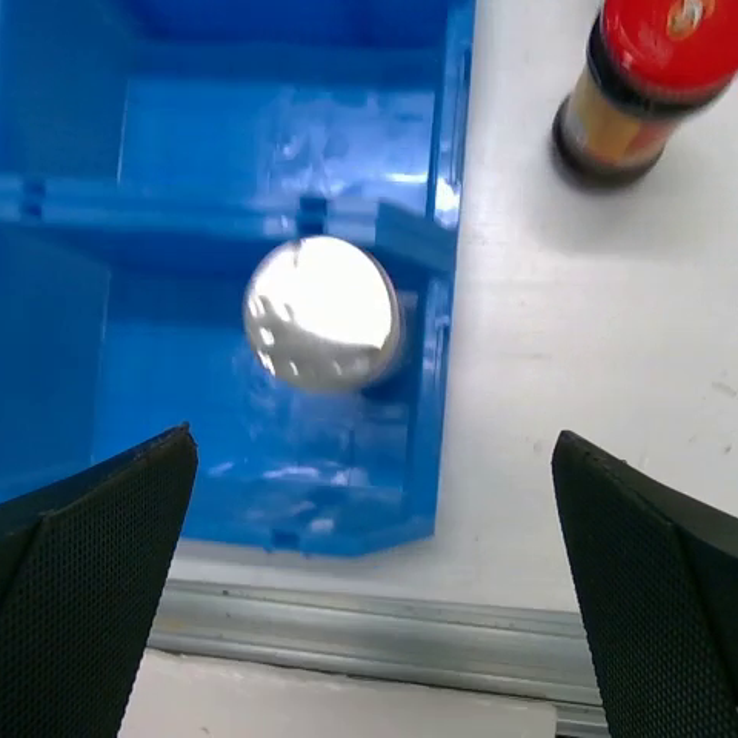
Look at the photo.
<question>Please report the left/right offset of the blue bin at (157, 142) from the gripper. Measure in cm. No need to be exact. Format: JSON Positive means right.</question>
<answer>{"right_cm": -15}</answer>
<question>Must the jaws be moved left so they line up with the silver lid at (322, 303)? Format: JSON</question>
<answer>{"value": true}</answer>
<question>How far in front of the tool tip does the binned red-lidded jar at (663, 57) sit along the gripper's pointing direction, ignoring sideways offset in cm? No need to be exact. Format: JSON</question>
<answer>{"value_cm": 17}</answer>
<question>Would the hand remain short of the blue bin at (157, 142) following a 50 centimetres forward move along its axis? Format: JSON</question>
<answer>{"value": false}</answer>
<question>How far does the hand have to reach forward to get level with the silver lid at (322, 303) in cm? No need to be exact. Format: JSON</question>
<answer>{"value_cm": 8}</answer>
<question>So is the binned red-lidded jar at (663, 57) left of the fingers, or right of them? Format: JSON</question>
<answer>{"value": "right"}</answer>
